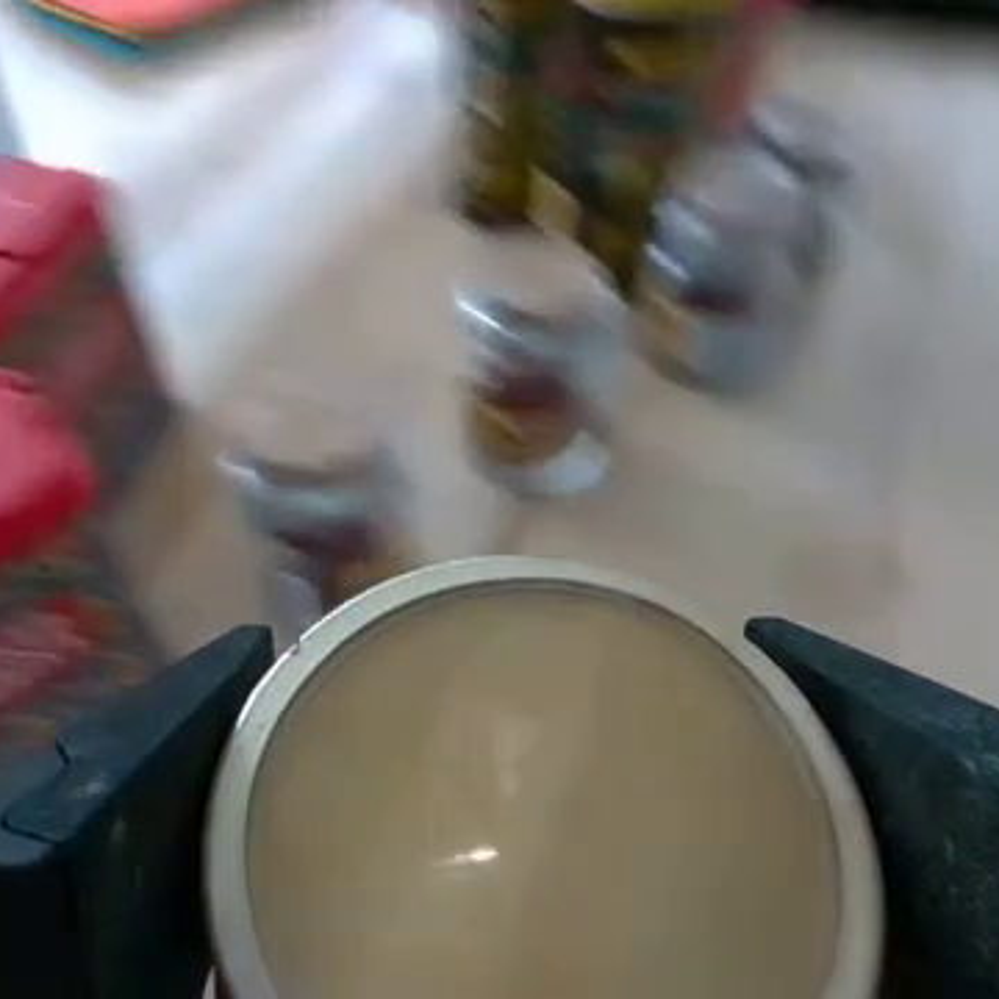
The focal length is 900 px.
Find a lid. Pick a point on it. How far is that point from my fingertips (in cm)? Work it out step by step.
Where the fingertips would meet: at (500, 663), depth ~ 11.0 cm
Lid: at (536, 803), depth ~ 8.7 cm
Ahead = object depth - fingertip depth = 8.7 - 11.0 = -2.3 cm
Right of the fingertips ~ 0.1 cm
Down from the fingertips ~ 1.0 cm
Straight-line distance = sqrt(ahead**2 + right**2 + down**2) = sqrt((-2.3)**2 + 0.1**2 + 1.0**2) = 2.5 cm
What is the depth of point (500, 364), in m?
0.23
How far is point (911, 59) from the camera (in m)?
0.42
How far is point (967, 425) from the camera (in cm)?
26.9
